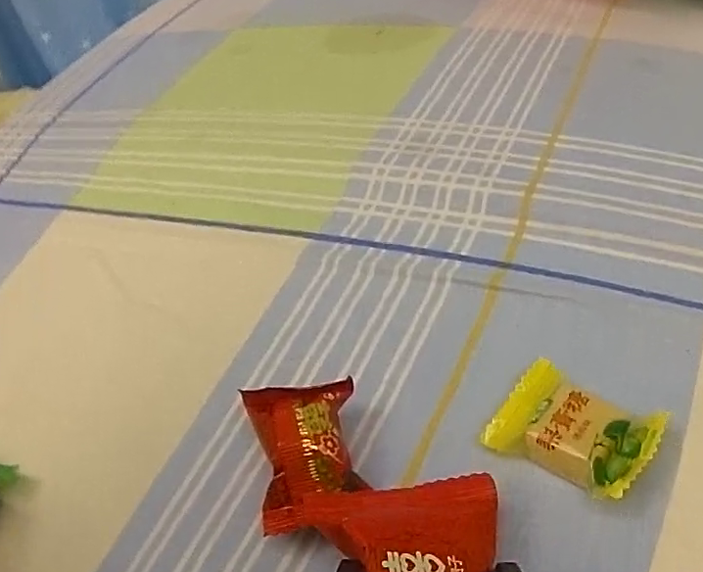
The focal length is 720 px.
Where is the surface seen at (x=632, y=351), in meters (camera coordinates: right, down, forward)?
(0.086, 0.018, 0.214)

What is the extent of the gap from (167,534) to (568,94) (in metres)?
0.25

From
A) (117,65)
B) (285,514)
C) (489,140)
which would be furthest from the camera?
(117,65)

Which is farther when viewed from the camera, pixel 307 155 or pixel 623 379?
pixel 307 155

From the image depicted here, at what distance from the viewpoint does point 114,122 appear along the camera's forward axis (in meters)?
0.41

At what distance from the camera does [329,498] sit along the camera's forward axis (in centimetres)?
18.5

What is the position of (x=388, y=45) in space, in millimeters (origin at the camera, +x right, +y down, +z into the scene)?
(18, -133, 392)

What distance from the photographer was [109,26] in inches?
40.83

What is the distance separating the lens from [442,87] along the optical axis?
0.35m

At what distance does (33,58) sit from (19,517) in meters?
1.07

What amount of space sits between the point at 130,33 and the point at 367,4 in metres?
0.18

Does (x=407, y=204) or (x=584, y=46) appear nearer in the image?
(x=407, y=204)

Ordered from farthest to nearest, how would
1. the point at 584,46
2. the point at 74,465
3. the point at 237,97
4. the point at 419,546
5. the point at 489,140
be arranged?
the point at 237,97 > the point at 584,46 > the point at 489,140 > the point at 74,465 > the point at 419,546

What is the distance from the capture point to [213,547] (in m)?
0.20

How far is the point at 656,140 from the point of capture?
0.931ft

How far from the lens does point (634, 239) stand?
0.25 m

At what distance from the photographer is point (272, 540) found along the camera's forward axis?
0.645 ft

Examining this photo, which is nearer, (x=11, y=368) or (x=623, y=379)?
(x=623, y=379)

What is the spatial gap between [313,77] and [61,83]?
0.21m

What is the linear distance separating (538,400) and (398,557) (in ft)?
0.28

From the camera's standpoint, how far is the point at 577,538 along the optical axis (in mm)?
176

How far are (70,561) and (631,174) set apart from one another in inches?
9.57

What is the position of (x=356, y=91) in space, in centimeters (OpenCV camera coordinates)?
(0.1, -9.7, 36.1)
